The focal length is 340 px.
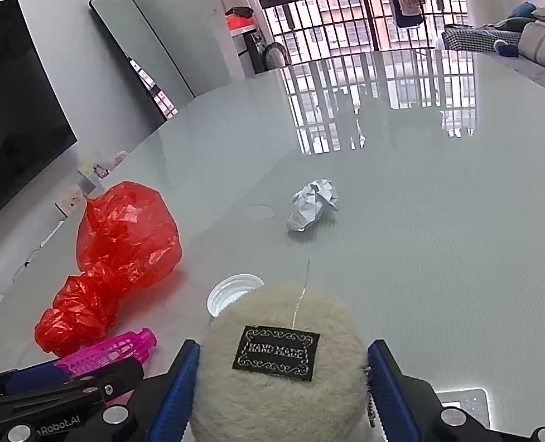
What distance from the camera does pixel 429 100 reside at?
46.6 centimetres

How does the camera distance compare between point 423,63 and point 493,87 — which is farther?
point 423,63

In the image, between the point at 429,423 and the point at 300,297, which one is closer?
the point at 429,423

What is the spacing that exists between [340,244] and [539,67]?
2613mm

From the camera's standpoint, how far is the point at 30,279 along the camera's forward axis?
0.371 metres

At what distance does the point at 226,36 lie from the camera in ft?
7.295

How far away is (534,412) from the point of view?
107 mm

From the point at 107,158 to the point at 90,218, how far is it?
157.1cm

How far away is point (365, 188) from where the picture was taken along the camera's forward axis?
30.2 cm

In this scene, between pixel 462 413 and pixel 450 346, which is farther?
pixel 450 346

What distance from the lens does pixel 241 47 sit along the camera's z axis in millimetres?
2714

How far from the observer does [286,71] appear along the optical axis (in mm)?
931

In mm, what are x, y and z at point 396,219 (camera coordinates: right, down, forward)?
(96, -3, 253)

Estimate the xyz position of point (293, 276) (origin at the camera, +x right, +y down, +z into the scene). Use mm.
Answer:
(14, 38, 234)

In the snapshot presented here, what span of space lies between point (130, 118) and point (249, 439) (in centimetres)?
212.2

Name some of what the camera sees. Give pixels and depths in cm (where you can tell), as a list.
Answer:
- round glass table (477,253)
- cream fluffy pouch (276,387): 8.8 cm

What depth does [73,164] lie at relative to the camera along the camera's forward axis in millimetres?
1423

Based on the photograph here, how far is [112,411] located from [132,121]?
2.127 m
